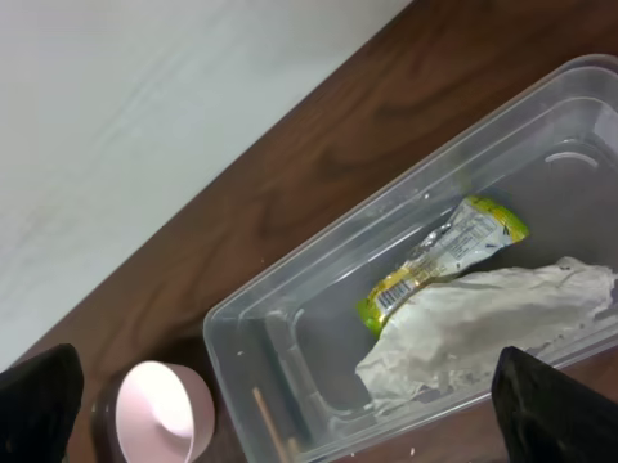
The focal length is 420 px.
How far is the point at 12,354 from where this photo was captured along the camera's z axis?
25.15 inches

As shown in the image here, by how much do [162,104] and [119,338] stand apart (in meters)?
0.334

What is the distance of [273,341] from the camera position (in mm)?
406

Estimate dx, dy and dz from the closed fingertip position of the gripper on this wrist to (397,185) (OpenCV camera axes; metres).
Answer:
(0.062, -0.063, 0.174)

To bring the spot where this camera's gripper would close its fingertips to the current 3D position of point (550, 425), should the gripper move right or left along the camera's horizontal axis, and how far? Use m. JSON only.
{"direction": "right", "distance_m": 0.051}

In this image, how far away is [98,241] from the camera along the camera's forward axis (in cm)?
48.1

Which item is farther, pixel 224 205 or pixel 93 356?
pixel 93 356

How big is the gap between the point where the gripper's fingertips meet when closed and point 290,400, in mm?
323

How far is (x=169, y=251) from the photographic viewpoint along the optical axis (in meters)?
0.506

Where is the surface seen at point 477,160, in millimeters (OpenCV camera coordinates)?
(109, -47, 279)

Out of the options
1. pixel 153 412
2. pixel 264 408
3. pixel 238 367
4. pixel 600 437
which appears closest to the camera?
pixel 600 437

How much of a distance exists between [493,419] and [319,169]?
255mm

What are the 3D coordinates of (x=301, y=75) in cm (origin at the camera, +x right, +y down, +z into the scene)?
(-0.8, -15.0, 40.0)

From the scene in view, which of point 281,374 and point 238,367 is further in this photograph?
point 281,374

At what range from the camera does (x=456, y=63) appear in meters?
0.355

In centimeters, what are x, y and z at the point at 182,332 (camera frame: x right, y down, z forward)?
(-14.9, 11.8, 47.9)

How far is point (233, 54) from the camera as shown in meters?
0.343

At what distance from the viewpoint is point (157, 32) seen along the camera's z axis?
0.295 meters

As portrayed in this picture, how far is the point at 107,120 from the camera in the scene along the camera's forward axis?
13.37 inches

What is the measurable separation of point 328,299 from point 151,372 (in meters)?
0.213

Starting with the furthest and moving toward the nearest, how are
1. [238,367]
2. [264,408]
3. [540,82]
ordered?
[264,408]
[238,367]
[540,82]

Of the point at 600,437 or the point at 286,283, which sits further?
the point at 286,283

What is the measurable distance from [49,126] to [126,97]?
0.065 metres

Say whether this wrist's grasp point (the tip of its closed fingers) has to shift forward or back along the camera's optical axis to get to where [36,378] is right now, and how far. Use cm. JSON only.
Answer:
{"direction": "back", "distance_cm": 1.9}

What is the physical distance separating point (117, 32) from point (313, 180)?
210 mm

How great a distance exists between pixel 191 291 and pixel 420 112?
31.1 centimetres

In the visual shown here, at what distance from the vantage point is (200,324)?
1.530ft
